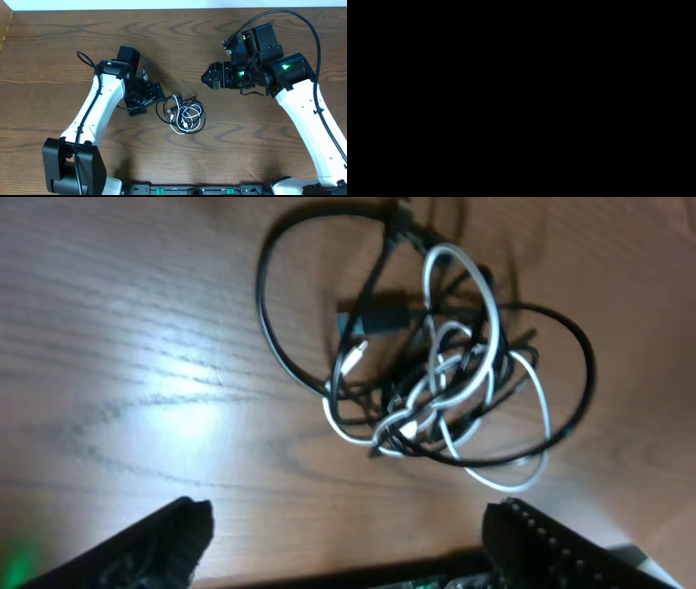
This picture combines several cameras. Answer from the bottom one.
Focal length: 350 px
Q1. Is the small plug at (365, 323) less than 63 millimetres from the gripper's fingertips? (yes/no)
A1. no

